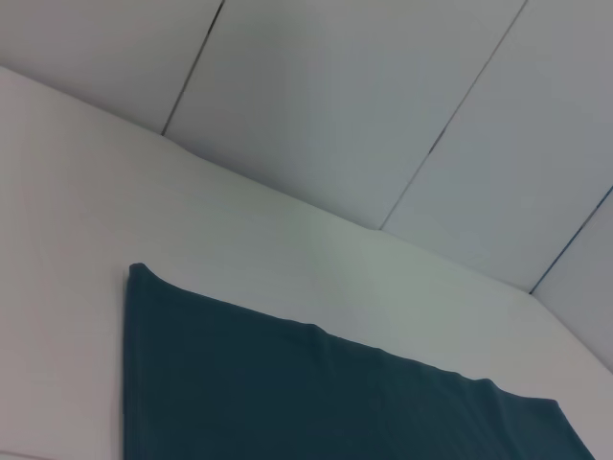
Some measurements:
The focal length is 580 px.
depth of pixel (559, 307): 1120 millimeters
sensor-to-pixel (533, 380) distance: 768 millimeters
distance between pixel (452, 92) and pixel (268, 42): 303 millimeters
3D dist pixel (181, 125) to pixel (284, 96): 155 millimeters
pixel (559, 307) to pixel (510, 184) straight line: 272 millimeters
